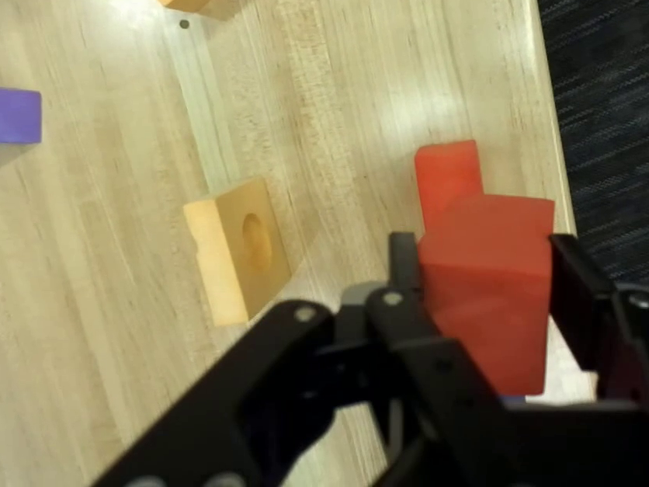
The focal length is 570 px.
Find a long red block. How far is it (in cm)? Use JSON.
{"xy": [447, 161], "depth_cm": 32.5}
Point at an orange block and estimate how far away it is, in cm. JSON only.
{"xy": [485, 256], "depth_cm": 16.0}
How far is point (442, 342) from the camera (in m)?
0.101
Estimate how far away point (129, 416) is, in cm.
45.2
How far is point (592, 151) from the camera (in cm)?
131.3
